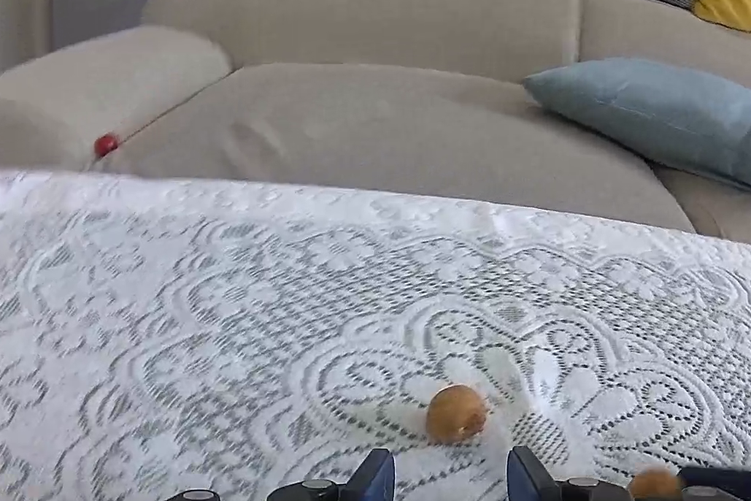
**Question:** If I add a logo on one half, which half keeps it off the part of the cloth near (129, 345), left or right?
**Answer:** right

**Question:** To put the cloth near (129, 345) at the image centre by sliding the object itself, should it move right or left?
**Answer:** right

